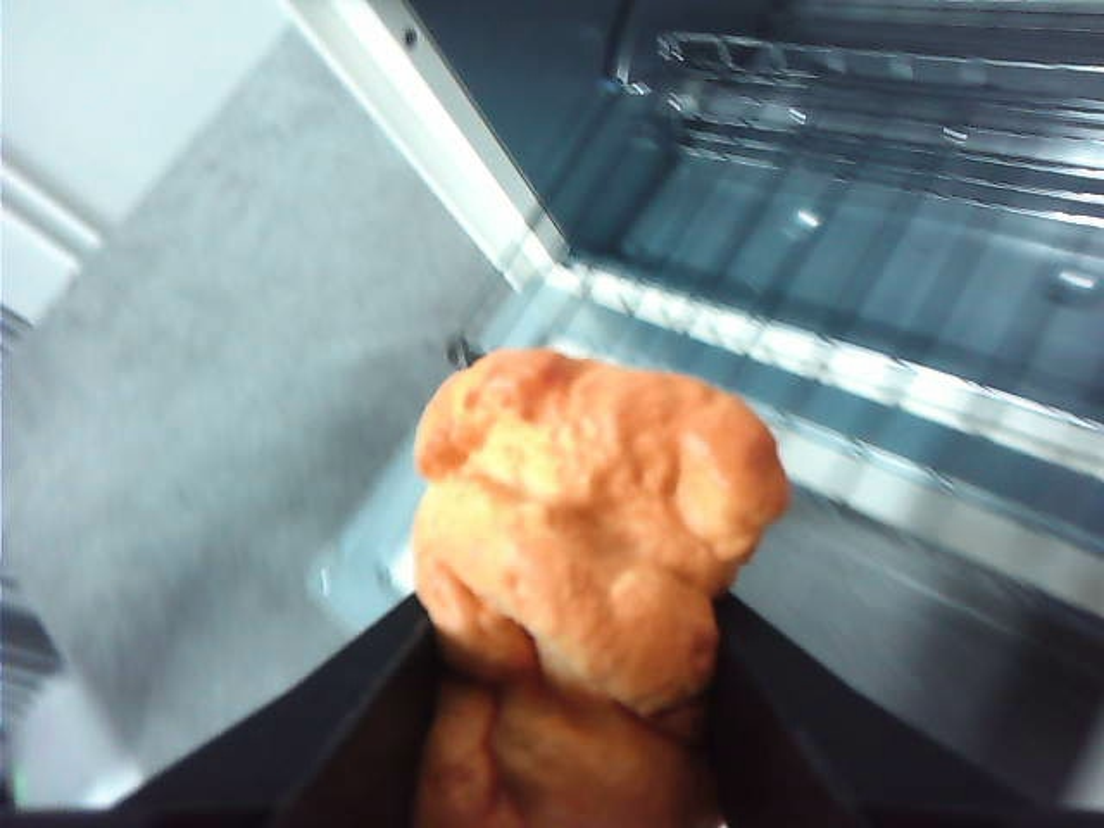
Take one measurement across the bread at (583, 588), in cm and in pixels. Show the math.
Actual size ≈ 3.8 cm
Edges: (418, 588), (727, 588)
Apparent size = 727 - 418 = 309 px
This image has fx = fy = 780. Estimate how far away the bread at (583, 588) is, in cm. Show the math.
Depth = focal length · actual size / apparent size = 780 · 3.8 / 309 = 9.6 cm
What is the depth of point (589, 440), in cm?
9.2
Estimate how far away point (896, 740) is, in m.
0.075
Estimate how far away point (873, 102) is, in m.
0.342
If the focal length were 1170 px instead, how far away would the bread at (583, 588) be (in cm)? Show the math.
Depth = focal length · actual size / apparent size = 1170 · 3.8 / 309 = 14.4 cm
